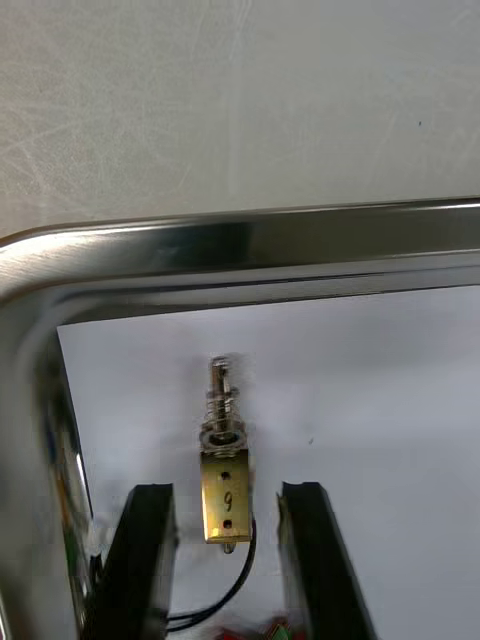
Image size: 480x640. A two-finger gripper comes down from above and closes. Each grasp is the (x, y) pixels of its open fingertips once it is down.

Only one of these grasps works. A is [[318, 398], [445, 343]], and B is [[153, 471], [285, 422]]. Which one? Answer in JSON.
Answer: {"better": "B", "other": "misses"}

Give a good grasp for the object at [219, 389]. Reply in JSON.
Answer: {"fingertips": [[162, 453], [283, 445]]}

